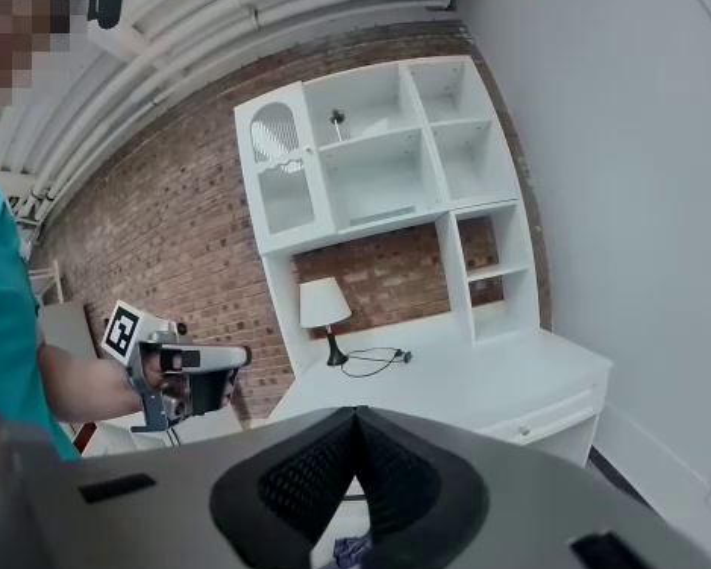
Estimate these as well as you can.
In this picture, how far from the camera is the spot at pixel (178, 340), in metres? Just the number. 0.250
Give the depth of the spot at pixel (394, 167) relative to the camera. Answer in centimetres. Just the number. 94.6
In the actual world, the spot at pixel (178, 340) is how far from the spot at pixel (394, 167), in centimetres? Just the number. 99.6
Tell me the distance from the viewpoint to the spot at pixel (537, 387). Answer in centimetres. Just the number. 45.4
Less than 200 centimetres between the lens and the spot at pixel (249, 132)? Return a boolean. true
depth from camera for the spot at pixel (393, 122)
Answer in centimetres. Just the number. 91.9
